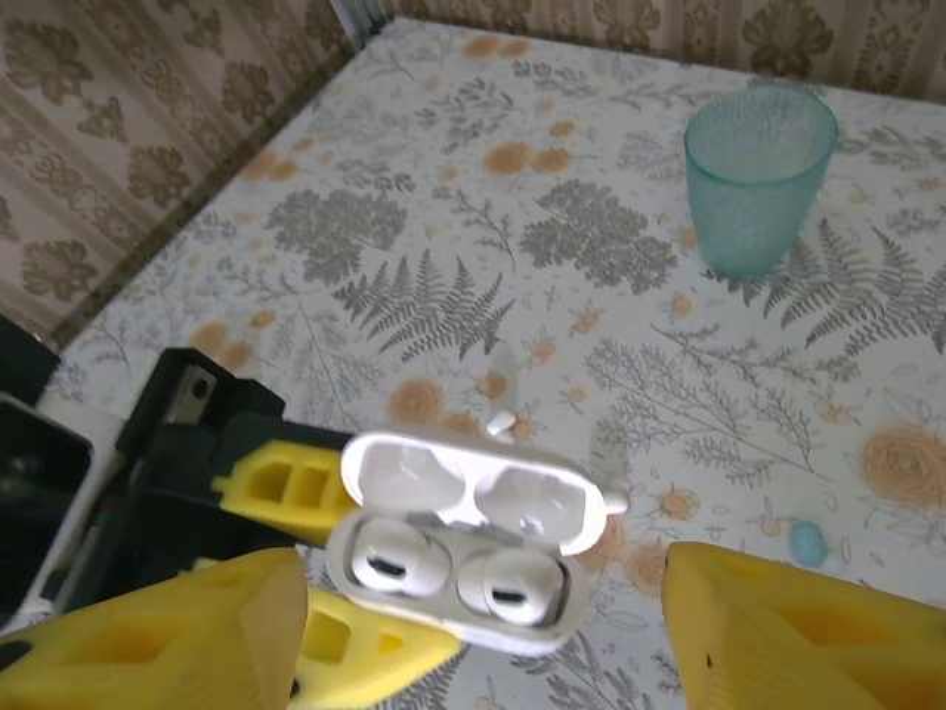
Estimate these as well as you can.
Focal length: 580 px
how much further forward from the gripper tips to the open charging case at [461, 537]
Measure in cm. That'd be 3 centimeters.
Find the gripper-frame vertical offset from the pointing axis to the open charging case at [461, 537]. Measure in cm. Shift 2 centimeters down.
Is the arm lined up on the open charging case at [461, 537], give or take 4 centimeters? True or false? true
